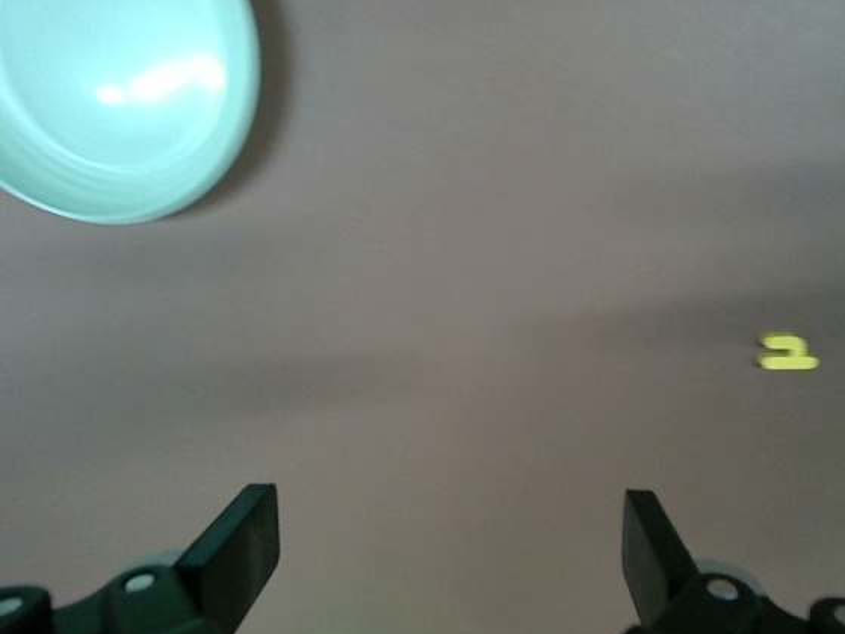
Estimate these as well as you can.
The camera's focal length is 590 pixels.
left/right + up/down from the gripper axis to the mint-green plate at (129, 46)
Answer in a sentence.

The in-plane displacement from the gripper axis to the mint-green plate at (129, 46) amounts to 20.2 centimetres to the left and 19.3 centimetres up.

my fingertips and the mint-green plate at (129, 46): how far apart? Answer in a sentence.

The straight-line distance between the gripper tips and the mint-green plate is 34.1 centimetres.

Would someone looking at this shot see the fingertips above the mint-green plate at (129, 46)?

No.

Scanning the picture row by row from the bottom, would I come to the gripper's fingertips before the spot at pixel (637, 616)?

No.

